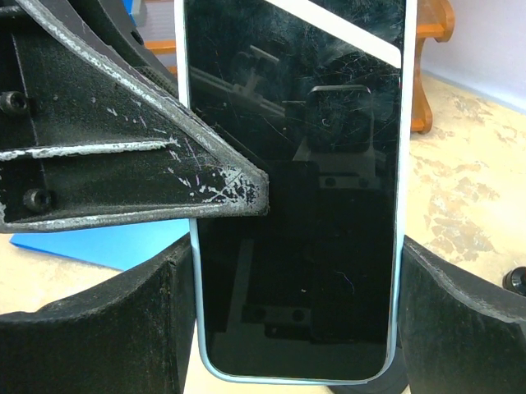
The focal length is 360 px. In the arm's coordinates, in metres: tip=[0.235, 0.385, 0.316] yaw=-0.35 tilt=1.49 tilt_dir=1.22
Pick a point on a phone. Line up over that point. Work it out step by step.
Phone: at (293, 90)
Where the gripper would land: (297, 239)
Gap right in the picture ≈ 0.001 m
Gap up in the picture ≈ 0.023 m
Picture right, in the arm's axes = (cos(yaw), sin(yaw)) = (cos(-0.35), sin(-0.35)) = (0.939, -0.343)
Picture up, in the arm's axes = (-sin(yaw), cos(yaw)) = (0.343, 0.939)
Move = gap right · picture right + gap up · picture up = 0.001 · (0.939, -0.343) + 0.023 · (0.343, 0.939) = (0.009, 0.021) m
New position = tip + move = (0.235, 0.385) + (0.009, 0.021) = (0.244, 0.406) m
Length of the move = √(0.009² + 0.021²) = 0.023 m
Lined up before the move (within 0.02 m)? 0.023 ≥ 0.02, so no
